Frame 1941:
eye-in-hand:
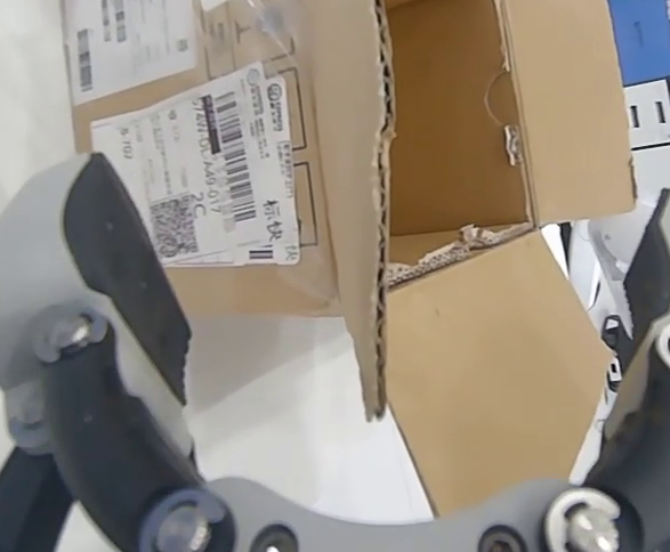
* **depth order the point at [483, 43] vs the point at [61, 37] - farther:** The point at [483, 43].
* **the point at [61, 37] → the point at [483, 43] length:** 30.2 cm.
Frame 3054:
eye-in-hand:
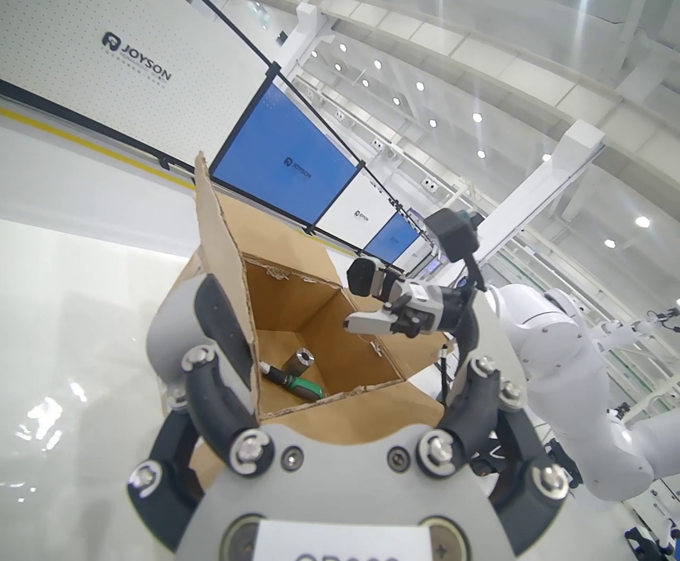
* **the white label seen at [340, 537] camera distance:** 4.9 cm.
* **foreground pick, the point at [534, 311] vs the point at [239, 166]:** The point at [534, 311].
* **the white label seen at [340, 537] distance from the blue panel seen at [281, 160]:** 279.9 cm.
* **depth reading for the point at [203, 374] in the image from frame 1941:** 36.7 cm.
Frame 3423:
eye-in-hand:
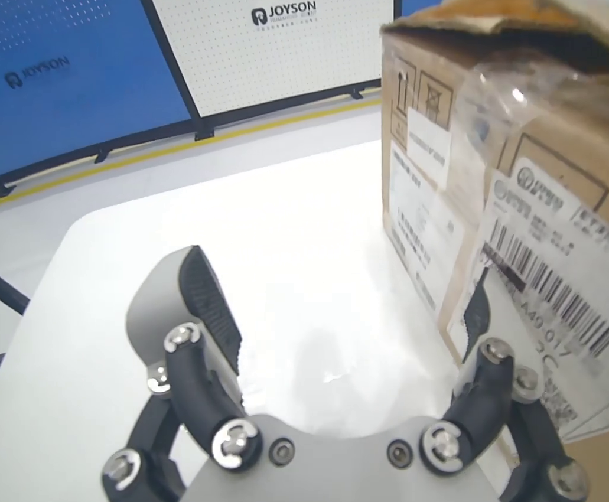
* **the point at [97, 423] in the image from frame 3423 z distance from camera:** 20.2 cm.
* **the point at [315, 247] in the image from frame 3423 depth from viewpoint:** 27.7 cm.
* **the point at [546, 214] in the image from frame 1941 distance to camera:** 42.6 cm.
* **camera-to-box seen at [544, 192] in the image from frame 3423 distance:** 7.7 cm.
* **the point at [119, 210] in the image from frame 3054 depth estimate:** 133.2 cm.
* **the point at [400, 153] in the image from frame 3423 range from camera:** 18.6 cm.
